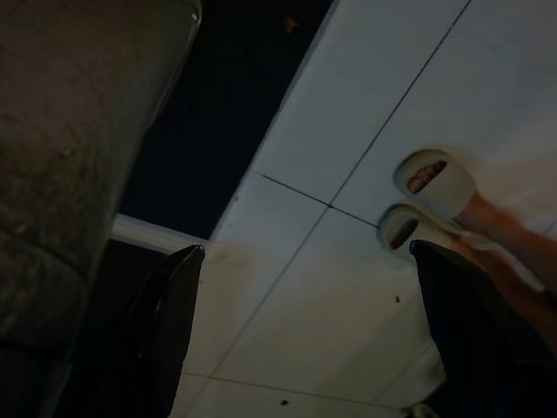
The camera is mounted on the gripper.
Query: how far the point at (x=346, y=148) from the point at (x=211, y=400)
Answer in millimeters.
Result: approx. 716 millimeters
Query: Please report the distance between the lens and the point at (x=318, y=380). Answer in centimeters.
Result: approx. 92.4 centimeters
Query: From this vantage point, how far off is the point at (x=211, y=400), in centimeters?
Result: approx. 89.6 centimeters
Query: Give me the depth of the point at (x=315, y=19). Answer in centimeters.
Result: approx. 52.6 centimeters
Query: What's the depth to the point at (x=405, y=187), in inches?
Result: approx. 26.2 inches
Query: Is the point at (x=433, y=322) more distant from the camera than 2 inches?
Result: yes
